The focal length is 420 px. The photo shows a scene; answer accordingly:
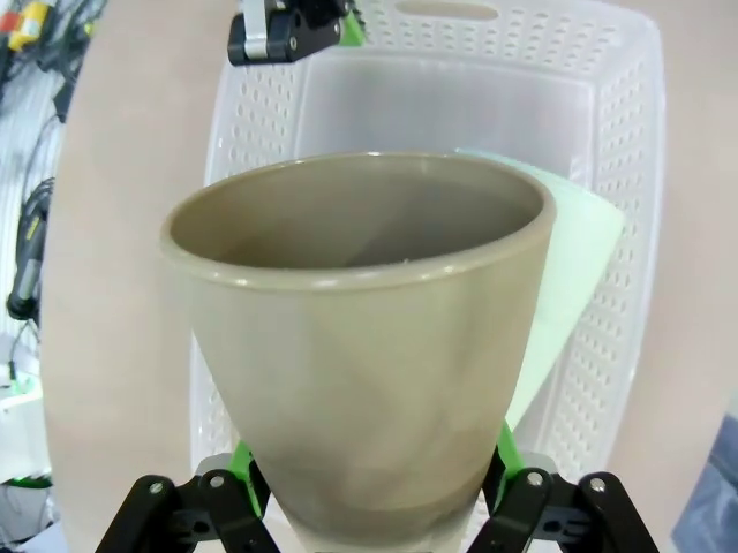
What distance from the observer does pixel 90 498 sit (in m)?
0.34

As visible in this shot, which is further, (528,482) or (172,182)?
(172,182)

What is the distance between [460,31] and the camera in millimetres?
196

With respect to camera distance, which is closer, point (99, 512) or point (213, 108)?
point (213, 108)

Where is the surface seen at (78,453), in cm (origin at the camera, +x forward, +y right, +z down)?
(33.0, -30.2, 16.9)

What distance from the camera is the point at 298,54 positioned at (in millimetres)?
141

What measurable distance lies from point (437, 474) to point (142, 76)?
1.169 feet

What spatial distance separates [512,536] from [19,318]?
67.9 cm

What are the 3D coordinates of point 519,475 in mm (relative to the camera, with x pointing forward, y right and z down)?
(102, 40, 51)

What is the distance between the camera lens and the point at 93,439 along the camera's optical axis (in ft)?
1.06

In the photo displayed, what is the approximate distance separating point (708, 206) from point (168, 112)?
39.3cm

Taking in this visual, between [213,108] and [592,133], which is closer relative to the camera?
[592,133]

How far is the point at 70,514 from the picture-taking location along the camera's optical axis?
0.35 m

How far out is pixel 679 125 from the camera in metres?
0.21

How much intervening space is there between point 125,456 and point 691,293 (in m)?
0.47

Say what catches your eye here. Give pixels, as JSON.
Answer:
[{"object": "tan cup", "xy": [359, 347]}]

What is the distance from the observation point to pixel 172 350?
0.955 feet

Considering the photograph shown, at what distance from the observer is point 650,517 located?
0.23 meters
